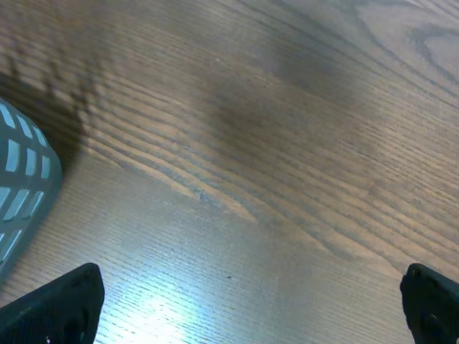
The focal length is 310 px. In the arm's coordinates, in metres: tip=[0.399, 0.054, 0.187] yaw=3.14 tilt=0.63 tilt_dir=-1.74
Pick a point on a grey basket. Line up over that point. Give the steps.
Grey basket: at (2, 175)
Spot straight below the gripper: (222, 243)
Offset right in the picture: about -0.137 m
Offset up in the picture: about 0.046 m
Picture right, in the arm's axes = (cos(yaw), sin(yaw)) = (cos(3.14), sin(3.14)) = (-1.000, 0.002)
Picture up, in the arm's axes = (-sin(yaw), cos(yaw)) = (-0.002, -1.000)
Move = offset right * picture right + offset up * picture up = -0.137 * (-1.000, 0.002) + 0.046 * (-0.002, -1.000) = (0.137, -0.046) m
New position = tip + move = (0.399, 0.054) + (0.137, -0.046) = (0.536, 0.008) m
Length of the move = sqrt(0.137^2 + (-0.046)^2) = 0.145 m
Lined up before moving (within 0.02 m)? 0.145 >= 0.02, so no
